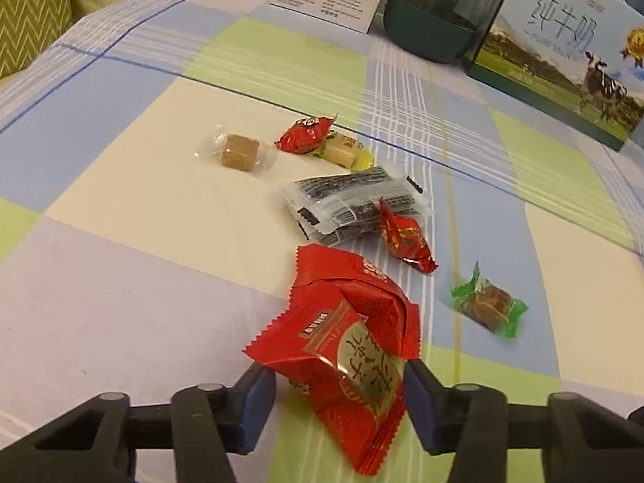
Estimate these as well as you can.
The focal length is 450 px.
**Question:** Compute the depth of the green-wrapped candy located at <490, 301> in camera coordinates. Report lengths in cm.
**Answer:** 23.6 cm.

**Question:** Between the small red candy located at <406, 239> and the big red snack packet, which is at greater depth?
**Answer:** The small red candy.

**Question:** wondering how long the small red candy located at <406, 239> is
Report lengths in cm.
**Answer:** 4.0 cm.

